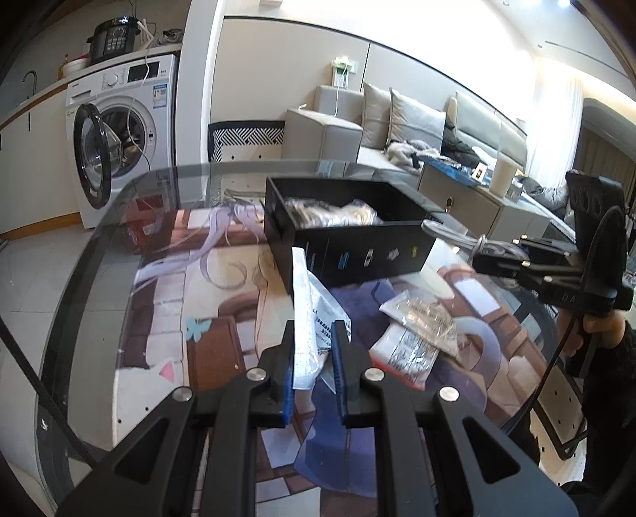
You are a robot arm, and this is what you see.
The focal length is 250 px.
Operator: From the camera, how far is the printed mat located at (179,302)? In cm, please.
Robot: Its depth is about 20.1 cm.
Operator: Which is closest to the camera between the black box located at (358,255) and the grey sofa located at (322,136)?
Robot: The black box, it seems.
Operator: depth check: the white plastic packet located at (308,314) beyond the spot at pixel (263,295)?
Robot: nope
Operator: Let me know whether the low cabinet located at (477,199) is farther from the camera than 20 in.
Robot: yep
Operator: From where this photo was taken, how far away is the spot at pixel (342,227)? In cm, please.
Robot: 20.0 cm from the camera.
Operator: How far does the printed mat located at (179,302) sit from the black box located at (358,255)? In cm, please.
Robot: About 17.5 cm.
